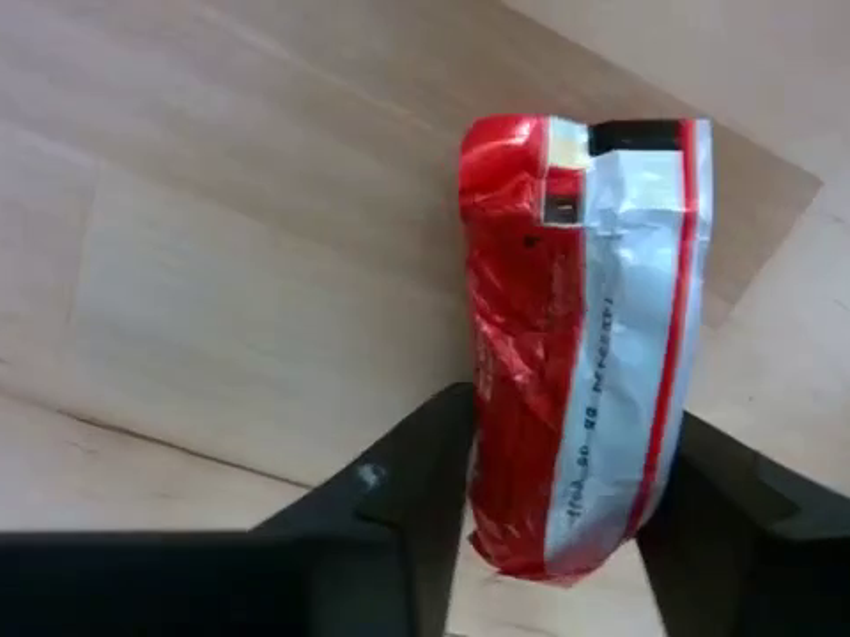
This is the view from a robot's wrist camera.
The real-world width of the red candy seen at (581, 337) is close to 2.9 cm.
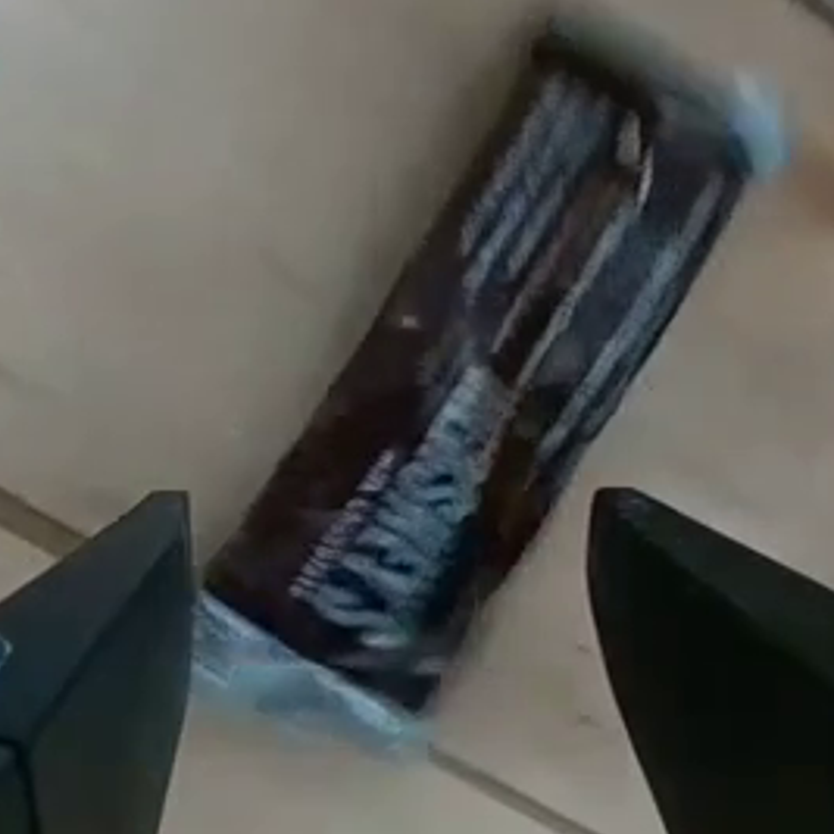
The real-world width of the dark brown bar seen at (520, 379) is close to 2.8 cm.
